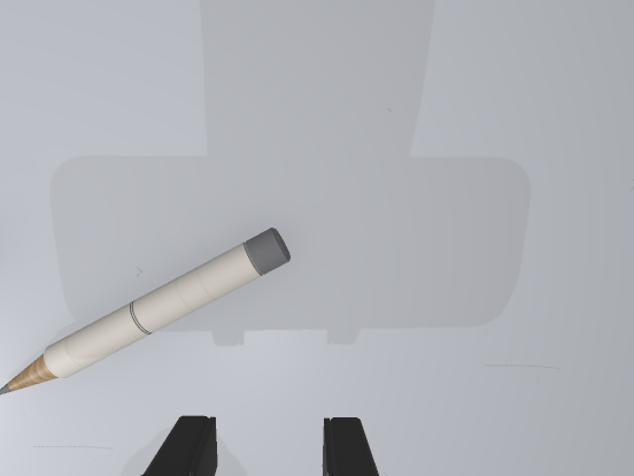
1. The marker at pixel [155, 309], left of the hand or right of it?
Left.
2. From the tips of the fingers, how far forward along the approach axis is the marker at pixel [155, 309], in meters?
0.032 meters.
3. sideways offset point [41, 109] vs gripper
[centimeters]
7.7 centimeters to the left.
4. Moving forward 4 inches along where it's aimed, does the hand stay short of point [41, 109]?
No.
